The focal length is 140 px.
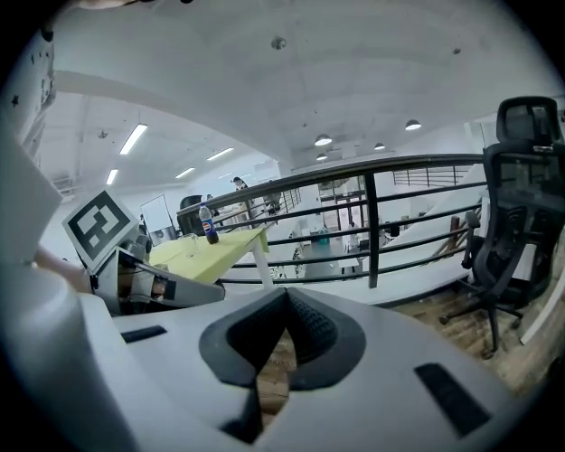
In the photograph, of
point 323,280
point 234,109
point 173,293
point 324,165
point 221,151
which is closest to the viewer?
point 173,293

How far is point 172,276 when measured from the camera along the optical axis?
111mm

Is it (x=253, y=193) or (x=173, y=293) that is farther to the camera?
(x=253, y=193)

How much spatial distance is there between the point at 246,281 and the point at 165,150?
4991mm

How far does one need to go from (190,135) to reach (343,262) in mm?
6363

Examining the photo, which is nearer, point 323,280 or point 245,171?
point 323,280

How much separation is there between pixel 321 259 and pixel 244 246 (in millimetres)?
566

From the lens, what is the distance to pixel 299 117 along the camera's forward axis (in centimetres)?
365.5

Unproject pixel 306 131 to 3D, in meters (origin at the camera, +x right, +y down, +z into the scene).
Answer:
(0.860, -3.494, 4.384)

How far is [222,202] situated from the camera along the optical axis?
975 mm

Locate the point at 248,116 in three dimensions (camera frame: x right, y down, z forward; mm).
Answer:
(-760, -2390, 2439)

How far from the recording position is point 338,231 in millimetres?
864

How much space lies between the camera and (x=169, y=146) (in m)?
3.19

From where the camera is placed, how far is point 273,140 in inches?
153.24

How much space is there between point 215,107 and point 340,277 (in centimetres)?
279.3

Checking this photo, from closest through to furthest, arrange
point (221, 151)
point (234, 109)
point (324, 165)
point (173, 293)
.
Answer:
1. point (173, 293)
2. point (234, 109)
3. point (221, 151)
4. point (324, 165)

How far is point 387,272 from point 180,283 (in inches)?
46.33

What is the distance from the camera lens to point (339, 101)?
9.940ft

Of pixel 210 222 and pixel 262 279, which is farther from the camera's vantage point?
pixel 262 279

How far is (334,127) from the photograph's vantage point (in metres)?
4.21

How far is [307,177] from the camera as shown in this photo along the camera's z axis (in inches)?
30.68

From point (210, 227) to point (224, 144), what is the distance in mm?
4984

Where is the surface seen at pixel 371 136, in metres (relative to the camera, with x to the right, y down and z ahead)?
(3.736, -3.715, 4.444)
